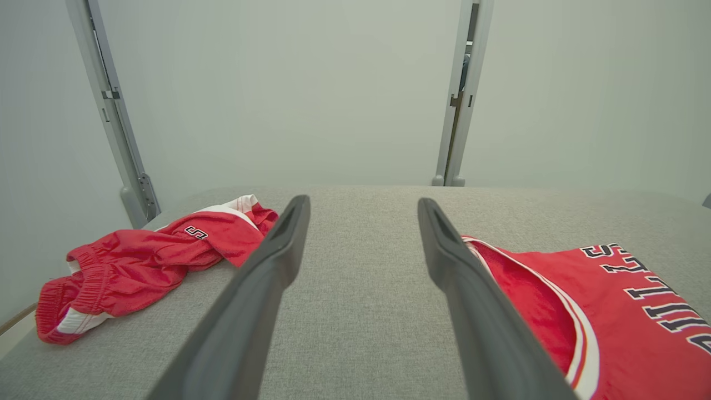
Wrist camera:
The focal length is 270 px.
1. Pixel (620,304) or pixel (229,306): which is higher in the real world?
pixel (229,306)
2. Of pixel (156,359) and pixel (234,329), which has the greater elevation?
pixel (234,329)
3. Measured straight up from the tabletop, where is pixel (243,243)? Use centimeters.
3.0
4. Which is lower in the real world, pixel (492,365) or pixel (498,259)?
pixel (498,259)
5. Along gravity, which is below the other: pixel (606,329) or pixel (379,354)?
pixel (379,354)
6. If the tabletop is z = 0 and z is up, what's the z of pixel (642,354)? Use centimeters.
2.7
